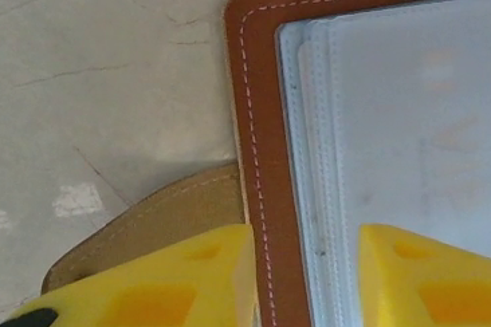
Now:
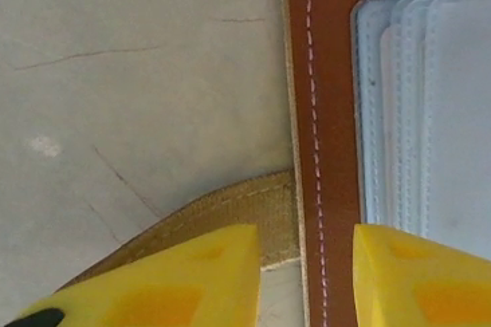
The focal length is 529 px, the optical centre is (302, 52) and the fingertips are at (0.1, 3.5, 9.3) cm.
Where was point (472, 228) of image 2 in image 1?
[382, 203]
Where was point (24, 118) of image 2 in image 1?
[21, 125]
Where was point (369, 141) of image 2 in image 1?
[295, 134]
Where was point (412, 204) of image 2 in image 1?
[332, 183]
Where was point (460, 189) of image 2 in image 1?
[366, 167]
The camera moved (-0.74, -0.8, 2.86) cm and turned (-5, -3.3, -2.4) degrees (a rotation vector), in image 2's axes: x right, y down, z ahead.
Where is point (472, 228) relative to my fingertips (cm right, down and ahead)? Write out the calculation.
In image 1: (382, 203)
Lens distortion: small
Without the rotation = (382, 203) rotated by (5, 3.3, 2.4) degrees = (406, 159)
Disparity in y = 159 - 228 = -69 px
Pixels from centre = 159 - 52 = 107 px
Depth = (focal length × move down - pixels from centre × move ahead) / disparity = (529 × (-0.8) - 107 × 2.86) / (-69) = (-423.2 - 306.02) / (-69) = -729.22 / (-69) = 10.6 cm
Right of the camera = (x - centre x) × depth / focal length = (472 - 302) × 10.6 / 529 = 3.4 cm
Down from the camera = (y - centre y) × depth / focal length = (228 - 52) × 10.6 / 529 = 3.5 cm
From the fingertips = (right, down, depth) - fingertips = (3.4, 3.5, 10.6) - (0.1, 3.5, 9.3) = (3.3, 0.0, 1.3) cm
Between the fingers? maybe
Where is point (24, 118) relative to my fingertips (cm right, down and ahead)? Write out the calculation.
In image 1: (21, 125)
Lens distortion: small
Without the rotation = (21, 125) rotated by (5, 3.3, 2.4) degrees = (59, 66)
Disparity in y = 66 - 118 = -52 px
Pixels from centre = 66 - 52 = 14 px
Depth = (focal length × move down - pixels from centre × move ahead) / disparity = (529 × (-0.8) - 14 × 2.86) / (-52) = (-423.2 - 40.04) / (-52) = -463.24 / (-52) = 8.9 cm
Right of the camera = (x - centre x) × depth / focal length = (24 - 302) × 8.9 / 529 = -4.7 cm
Down from the camera = (y - centre y) × depth / focal length = (118 - 52) × 8.9 / 529 = 1.1 cm
From the fingertips = (right, down, depth) - fingertips = (-4.7, 1.1, 8.9) - (0.1, 3.5, 9.3) = (-4.8, -2.4, -0.4) cm
Between the fingers? no
